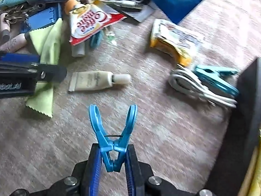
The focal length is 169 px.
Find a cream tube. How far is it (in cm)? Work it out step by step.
Location: (97, 81)
Opposite edges: (69, 82), (131, 78)
Apparent span = sqrt((131 - 69)**2 + (82 - 78)**2) = 62 px
True span ~ 7.0 cm
Depth = focal length * true span / apparent span = 169 * 7.0 / 62 = 19.1 cm
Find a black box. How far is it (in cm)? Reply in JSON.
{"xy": [257, 97], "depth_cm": 10.2}
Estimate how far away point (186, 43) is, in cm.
17.1
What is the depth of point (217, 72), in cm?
15.4
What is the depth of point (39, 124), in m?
0.185
